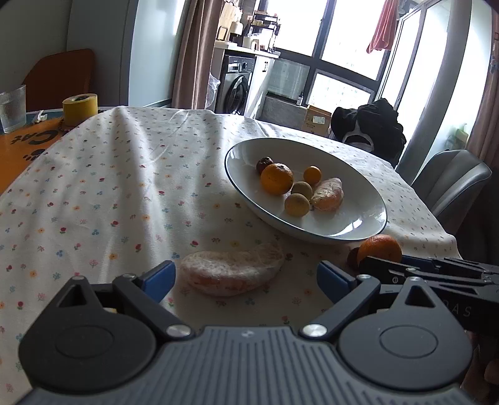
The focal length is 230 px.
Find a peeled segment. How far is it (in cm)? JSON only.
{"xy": [217, 273], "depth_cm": 16.0}
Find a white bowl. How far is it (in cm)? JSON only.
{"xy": [359, 218], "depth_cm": 26.1}
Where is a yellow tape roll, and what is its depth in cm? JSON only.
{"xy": [80, 107], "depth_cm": 33.4}
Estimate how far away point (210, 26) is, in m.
0.937
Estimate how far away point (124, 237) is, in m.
0.184
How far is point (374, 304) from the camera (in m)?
0.080
